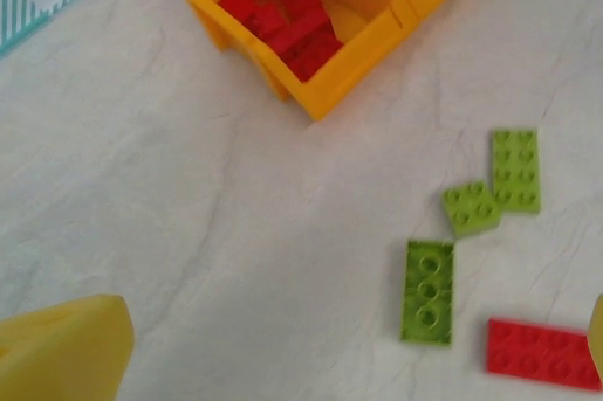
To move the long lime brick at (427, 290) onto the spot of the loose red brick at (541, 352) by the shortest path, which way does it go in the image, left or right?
right

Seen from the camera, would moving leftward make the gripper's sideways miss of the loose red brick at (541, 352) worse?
yes

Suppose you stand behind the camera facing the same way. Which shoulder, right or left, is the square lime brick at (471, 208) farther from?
left

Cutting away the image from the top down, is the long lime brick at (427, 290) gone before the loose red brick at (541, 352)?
yes

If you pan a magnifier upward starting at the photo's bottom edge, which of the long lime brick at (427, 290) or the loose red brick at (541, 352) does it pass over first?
the loose red brick

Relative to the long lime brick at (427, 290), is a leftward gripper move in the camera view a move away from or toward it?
away from

